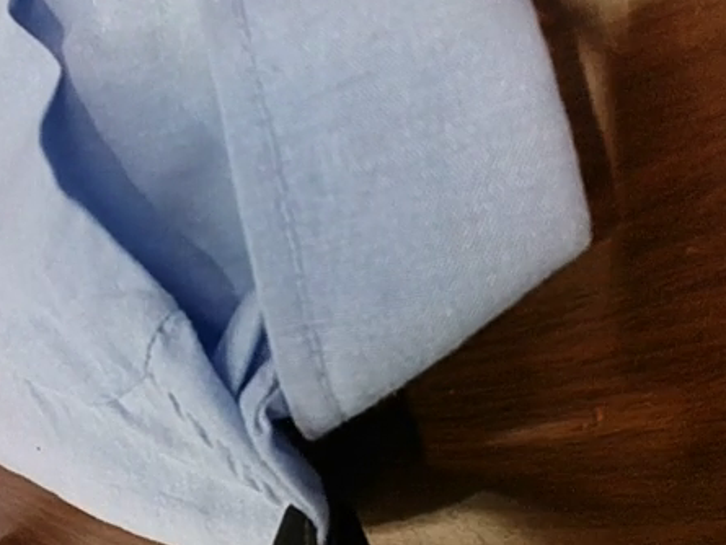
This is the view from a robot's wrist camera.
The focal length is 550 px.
Give me the direct distance from the spot at (214, 51) to the spot at (407, 340). Measure in centimeters. Tell me briefly. The spot at (214, 51) and the spot at (407, 340) are 5.7 cm apart.
the camera and the spot at (591, 522) more than 4 cm apart? Return a boolean. true
How far away from the viewer does the spot at (115, 268) sit, in centimeters? Tell me briefly. The spot at (115, 268) appears at a camera distance of 12.2 cm.
Roughly how far is the spot at (115, 268) from the spot at (393, 397) in the actual scene, in centimeters? Tell me briefly. Straight-line distance, the spot at (115, 268) to the spot at (393, 397): 7.2 cm.
What's the camera depth reading for the spot at (74, 8), in centimeters? Tell me briefly. The spot at (74, 8) is at a depth of 11.2 cm.
What's the as-the-crow-flies distance from the spot at (74, 8) to the spot at (292, 505), in centimeters? Tell me briefly. Taking depth into account, the spot at (74, 8) and the spot at (292, 505) are 12.3 cm apart.
